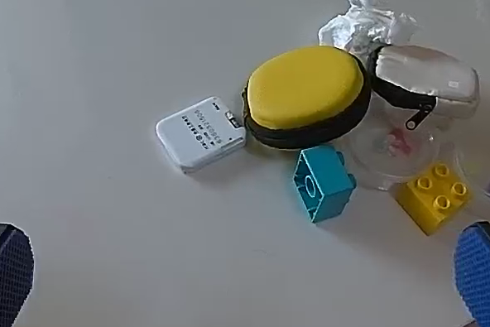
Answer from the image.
An arm moving in from the image's right side grabs the first object it reaches horizontally. Which is it, the yellow pouch or the yellow toy brick located at (434,196)? the yellow toy brick
In an unmirrored copy of the camera image, which side of the yellow pouch would the yellow toy brick located at (434,196) appear on: left or right? right
If you convert top-origin pixel y to y-up coordinates using y' = height - y, which has the larger y', the yellow pouch or the teal toy brick located at (324,185)? the yellow pouch
With only a small cloth at hand, which would be easier to cover completely, the yellow toy brick located at (434,196) or the yellow pouch? the yellow toy brick
Which half of a non-mirrored copy of this photo contains the teal toy brick located at (324,185), left or right? right
